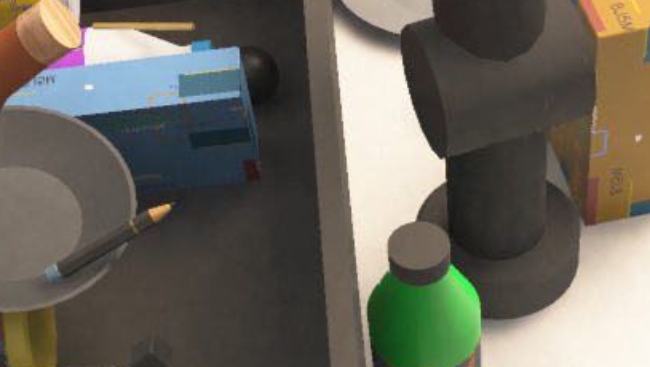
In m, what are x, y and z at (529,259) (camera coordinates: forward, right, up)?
(0.833, 0.120, -0.045)

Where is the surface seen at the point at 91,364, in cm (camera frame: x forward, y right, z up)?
(84.8, -14.4, -11.2)

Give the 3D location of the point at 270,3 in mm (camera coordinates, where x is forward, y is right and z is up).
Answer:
(1058, -41, 136)

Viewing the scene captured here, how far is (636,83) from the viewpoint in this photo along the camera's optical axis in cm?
80.3

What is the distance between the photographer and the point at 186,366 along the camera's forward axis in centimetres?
84.1

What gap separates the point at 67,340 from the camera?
0.86 m

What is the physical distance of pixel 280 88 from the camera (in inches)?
39.18

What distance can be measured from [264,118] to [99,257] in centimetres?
23.0

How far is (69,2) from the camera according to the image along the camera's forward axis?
3.022 ft

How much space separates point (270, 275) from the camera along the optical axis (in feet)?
2.90

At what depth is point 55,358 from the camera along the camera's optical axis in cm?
84.3

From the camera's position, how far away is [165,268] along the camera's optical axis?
35.20 inches

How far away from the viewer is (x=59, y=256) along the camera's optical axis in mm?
806
